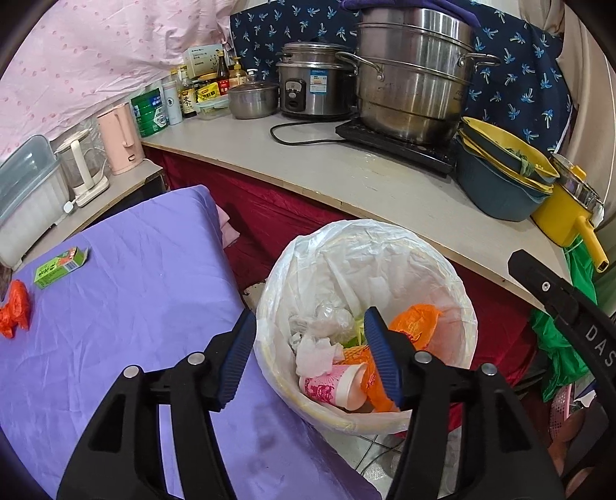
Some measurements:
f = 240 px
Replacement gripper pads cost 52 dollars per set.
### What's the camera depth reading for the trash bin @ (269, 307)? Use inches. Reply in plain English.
The trash bin @ (269, 307) appears at a camera distance of 9.5 inches.

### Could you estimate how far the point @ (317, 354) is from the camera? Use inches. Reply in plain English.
The depth at the point @ (317, 354) is 12.7 inches.

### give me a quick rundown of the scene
It's a home kitchen area with a counter holding pots, bottles and a big stacked steamer, and a purple-covered surface on the left. Between them is a lined bin with some trash in it. Black gripper fingers reach in from the bottom of the frame.

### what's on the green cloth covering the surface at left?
The cloth is purple; a small green box and something red are on it.

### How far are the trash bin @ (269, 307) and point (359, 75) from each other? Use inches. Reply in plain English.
The Euclidean distance from the trash bin @ (269, 307) to point (359, 75) measures 19.7 inches.

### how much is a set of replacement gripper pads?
52 dollars

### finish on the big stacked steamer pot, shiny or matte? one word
Shiny

